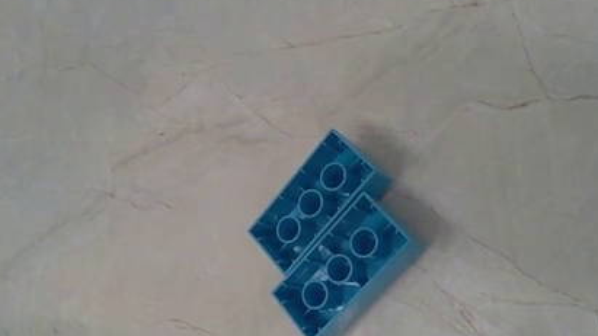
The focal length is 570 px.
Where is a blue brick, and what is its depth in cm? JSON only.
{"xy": [367, 249], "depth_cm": 25.1}
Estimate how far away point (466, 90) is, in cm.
25.2
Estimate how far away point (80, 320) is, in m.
0.364
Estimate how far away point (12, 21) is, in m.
0.456
